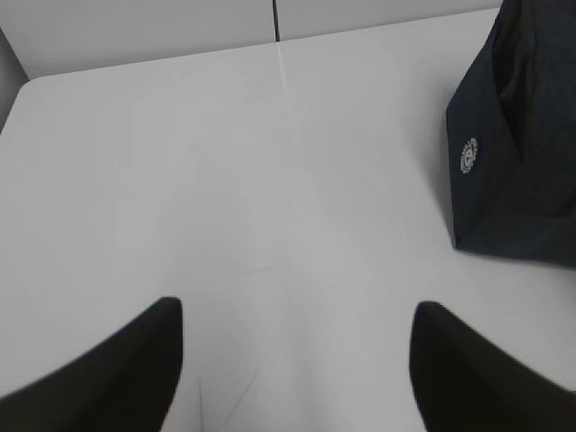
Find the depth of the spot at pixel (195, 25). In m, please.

0.643 metres

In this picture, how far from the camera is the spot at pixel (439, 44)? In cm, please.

62.6 centimetres

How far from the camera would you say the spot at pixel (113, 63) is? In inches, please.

26.1 inches

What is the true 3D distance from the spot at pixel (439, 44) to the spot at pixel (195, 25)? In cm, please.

34.8 centimetres

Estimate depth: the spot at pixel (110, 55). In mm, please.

652 millimetres

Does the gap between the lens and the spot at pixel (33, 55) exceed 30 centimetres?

yes

